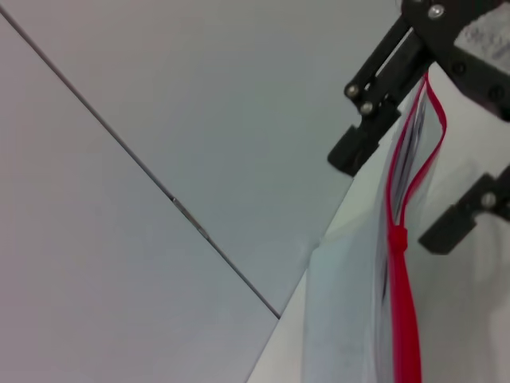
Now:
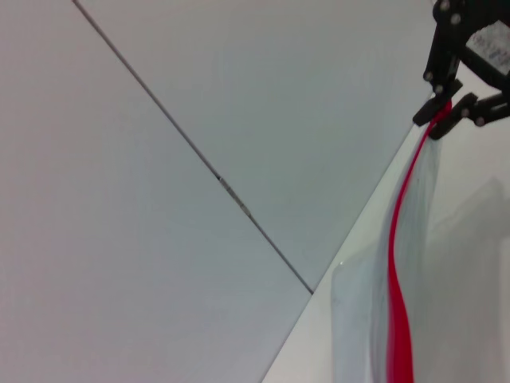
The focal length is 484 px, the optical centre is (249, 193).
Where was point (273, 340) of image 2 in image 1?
[238, 372]
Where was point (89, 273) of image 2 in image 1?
[20, 317]
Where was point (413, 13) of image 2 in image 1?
[376, 17]
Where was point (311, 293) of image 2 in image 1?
[278, 317]
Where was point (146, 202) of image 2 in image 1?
[87, 231]
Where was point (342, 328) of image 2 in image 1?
[311, 356]
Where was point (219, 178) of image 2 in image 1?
[172, 199]
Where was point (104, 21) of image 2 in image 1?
[31, 28]
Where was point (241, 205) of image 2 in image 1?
[199, 227]
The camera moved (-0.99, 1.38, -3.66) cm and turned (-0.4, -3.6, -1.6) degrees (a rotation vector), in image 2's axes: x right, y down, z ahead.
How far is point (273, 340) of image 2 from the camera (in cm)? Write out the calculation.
In image 1: (238, 372)
Lens distortion: small
Without the rotation = (238, 372) rotated by (0.4, 3.6, 1.6) degrees = (263, 368)
Disparity in y = 368 − 340 = 28 px
Pixels from centre = 368 − 193 = 175 px
Depth = (focal length × move down − pixels from centre × move ahead) ÷ disparity = (484 × 1.38 − 175 × (-3.66)) ÷ 28 = (667.92 − (-640.5)) ÷ 28 = 1308.42 ÷ 28 = 46.7 cm
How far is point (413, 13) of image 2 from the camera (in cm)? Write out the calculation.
In image 1: (376, 17)
Lens distortion: small
Without the rotation = (376, 17) rotated by (0.4, 3.6, 1.6) degrees = (415, 14)
Disparity in x = 415 − 413 = 2 px, too small to triangulate
Depth ≈ 59.0 cm
